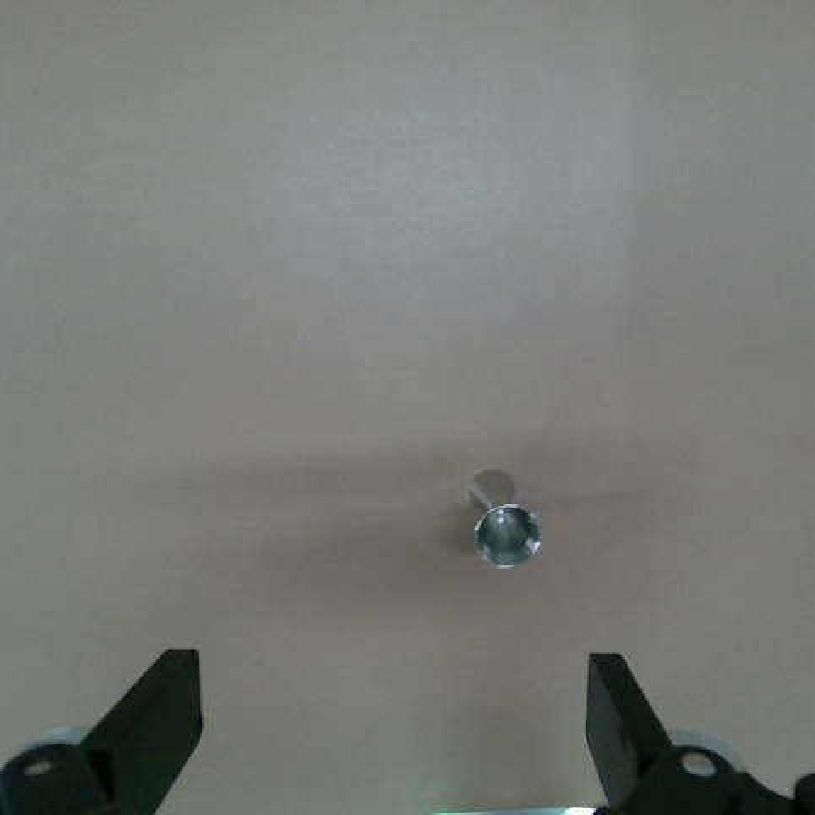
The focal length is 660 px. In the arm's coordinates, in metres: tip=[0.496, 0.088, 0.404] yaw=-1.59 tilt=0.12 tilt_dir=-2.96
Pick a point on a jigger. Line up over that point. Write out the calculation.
Jigger: at (506, 530)
Going straight down, the gripper lands at: (415, 389)
Offset right in the picture ≈ 0.073 m
Offset up in the picture ≈ -0.113 m
Picture right, in the arm's axes = (cos(yaw), sin(yaw)) = (cos(-1.59), sin(-1.59)) = (-0.019, -1.000)
Picture up, in the arm's axes = (-sin(yaw), cos(yaw)) = (1.000, -0.019)
Move = offset right · picture right + offset up · picture up = 0.073 · (-0.019, -1.000) + (-0.113) · (1.000, -0.019) = (-0.114, -0.071) m
New position = tip + move = (0.496, 0.088) + (-0.114, -0.071) = (0.382, 0.017) m
Length of the move = √((-0.114)² + (-0.071)²) = 0.134 m
Lined up before the move (within 0.02 m)? 0.134 ≥ 0.02, so no
